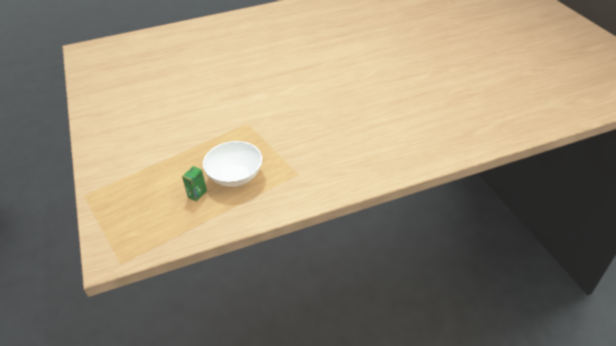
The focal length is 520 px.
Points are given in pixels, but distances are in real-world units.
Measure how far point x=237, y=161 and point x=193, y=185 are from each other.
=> 13.4 centimeters
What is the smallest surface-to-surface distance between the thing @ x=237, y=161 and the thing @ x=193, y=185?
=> 0.8 centimeters
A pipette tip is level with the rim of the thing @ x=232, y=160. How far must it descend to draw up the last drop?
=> 4.5 centimeters
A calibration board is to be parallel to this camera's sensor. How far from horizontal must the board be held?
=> 46°
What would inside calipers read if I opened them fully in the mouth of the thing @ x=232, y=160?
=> 12.1 centimeters
